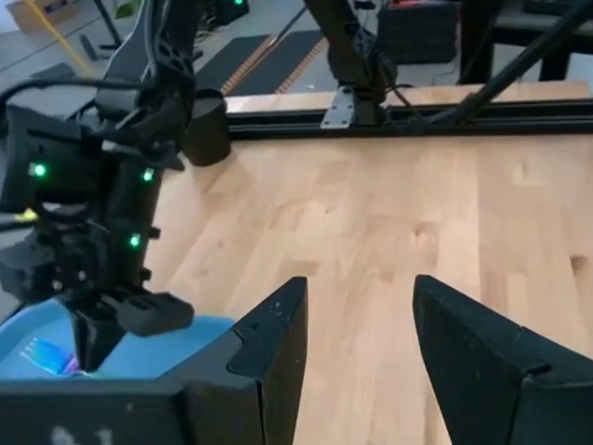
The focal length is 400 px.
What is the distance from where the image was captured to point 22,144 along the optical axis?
29.0cm

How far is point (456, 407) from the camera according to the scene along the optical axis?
0.08 metres

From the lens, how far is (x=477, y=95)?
580 mm

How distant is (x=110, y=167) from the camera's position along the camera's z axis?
34.3 cm

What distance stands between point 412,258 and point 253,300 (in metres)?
0.19

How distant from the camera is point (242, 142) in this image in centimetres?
75.4

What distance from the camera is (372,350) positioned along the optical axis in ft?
1.28

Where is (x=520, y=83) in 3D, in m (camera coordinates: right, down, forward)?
(0.394, -0.244, 0.674)

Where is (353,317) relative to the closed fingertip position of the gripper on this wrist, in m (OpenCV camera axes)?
(0.044, 0.080, 0.314)

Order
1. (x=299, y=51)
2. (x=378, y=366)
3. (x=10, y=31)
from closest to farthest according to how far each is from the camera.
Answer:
(x=378, y=366) → (x=299, y=51) → (x=10, y=31)

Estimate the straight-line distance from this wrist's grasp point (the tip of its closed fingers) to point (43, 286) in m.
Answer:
0.29

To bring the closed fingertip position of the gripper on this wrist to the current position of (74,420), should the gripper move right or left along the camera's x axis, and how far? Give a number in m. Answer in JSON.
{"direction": "left", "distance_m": 0.038}

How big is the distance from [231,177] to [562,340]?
51.5 cm

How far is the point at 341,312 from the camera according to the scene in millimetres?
430

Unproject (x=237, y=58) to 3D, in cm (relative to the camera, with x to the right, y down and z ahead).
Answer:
(-48.4, -136.5, 338.7)

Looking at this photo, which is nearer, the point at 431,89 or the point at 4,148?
the point at 4,148

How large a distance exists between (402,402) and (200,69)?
11.347 ft

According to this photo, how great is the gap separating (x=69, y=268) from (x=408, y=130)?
0.51 m

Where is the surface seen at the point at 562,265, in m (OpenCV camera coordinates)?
(0.285, 0.046, 0.406)

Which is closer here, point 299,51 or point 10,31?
point 299,51

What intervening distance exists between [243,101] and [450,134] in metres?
0.45

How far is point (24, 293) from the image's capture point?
0.995 ft

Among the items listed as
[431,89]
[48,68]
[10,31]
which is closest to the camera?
[431,89]

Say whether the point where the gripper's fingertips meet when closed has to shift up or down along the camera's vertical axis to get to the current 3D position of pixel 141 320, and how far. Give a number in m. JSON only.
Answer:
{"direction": "down", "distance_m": 0.056}

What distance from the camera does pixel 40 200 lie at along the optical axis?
1.005 ft

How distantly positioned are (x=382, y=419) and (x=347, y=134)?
468mm
